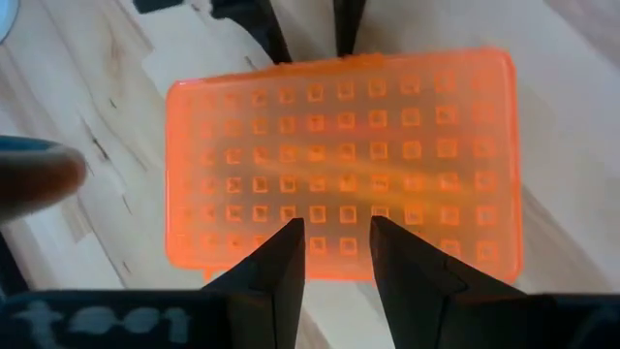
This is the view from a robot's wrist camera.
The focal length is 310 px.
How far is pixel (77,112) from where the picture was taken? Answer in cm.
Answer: 30.3 cm
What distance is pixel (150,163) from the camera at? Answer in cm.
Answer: 27.9 cm
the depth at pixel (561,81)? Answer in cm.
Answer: 20.2 cm
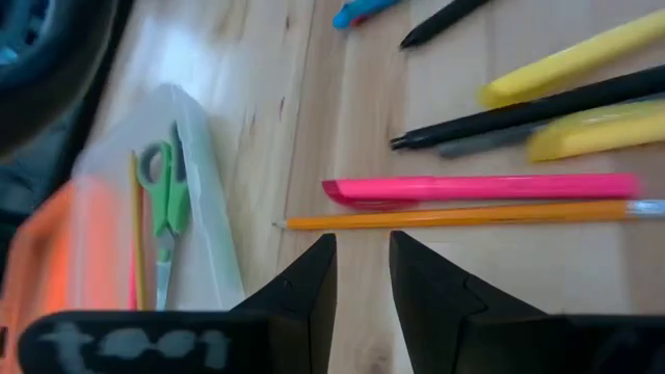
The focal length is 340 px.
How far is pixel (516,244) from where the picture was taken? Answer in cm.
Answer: 14.3 cm
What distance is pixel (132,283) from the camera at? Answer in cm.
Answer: 25.3 cm
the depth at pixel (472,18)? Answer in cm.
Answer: 18.6 cm
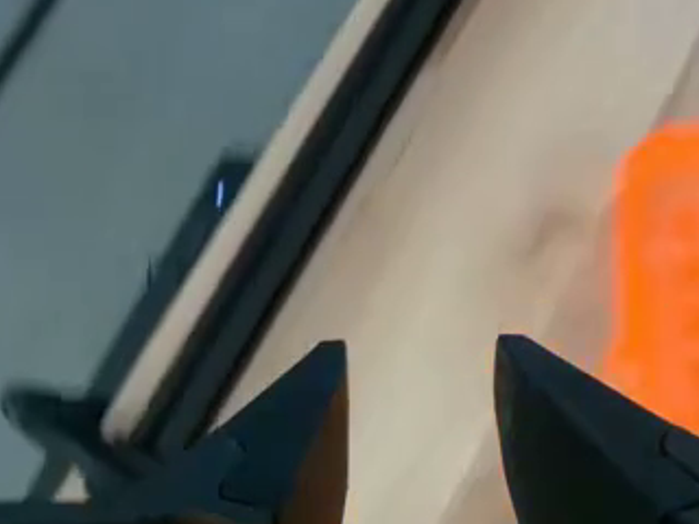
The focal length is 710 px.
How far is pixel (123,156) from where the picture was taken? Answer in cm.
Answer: 145.9 cm
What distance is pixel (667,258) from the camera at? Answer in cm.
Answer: 23.9 cm
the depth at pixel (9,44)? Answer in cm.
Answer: 166.4 cm
